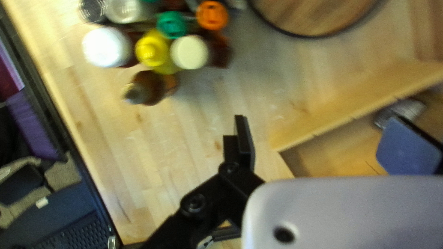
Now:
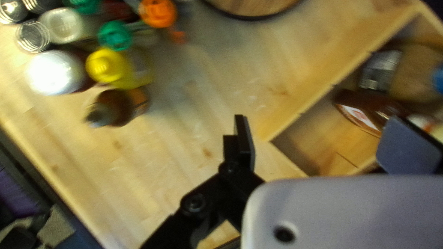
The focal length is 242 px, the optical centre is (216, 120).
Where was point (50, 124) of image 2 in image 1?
[84, 84]
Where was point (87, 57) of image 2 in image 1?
[138, 41]
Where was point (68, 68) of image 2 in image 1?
[120, 47]
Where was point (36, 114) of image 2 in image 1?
[74, 72]
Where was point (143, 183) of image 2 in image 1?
[153, 157]
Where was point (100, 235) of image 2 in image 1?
[104, 193]
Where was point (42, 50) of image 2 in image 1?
[97, 21]
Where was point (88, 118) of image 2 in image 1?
[126, 95]
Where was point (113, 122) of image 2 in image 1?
[145, 101]
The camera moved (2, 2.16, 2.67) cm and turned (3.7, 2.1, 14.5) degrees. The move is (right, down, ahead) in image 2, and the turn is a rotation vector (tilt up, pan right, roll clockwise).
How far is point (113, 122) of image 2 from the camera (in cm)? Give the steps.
Same point in image 1: (145, 101)
Lens distortion: small
Without the rotation = (145, 101) rotated by (-3.7, -2.1, -14.5) degrees = (135, 136)
Shift in x = 135 - 113 = 22 px
Pixels from centre = 135 - 216 = -81 px
Depth = (focal length * move right - pixels from centre * move ahead) / shift = (242 * 2 - (-81) * 2.67) / 22 = (484 - (-216.27)) / 22 = 700.27 / 22 = 31.8 cm
